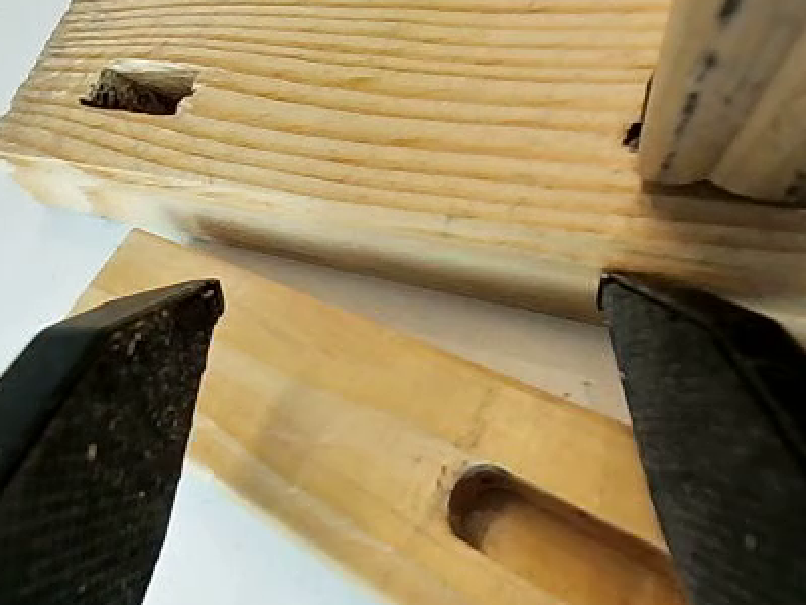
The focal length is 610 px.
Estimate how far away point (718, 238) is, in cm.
8.6
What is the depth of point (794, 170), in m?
0.075
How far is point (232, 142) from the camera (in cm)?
13.4
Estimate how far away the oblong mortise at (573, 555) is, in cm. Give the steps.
Physical size ≈ 1.3 cm
Endpoints: (553, 594), (595, 516)
Size in the image = √((595 - 553)² + (594 - 516)²) = 89 px
Depth = focal length · physical size / size in the image = 610 · 1.3 / 89 = 8.9 cm
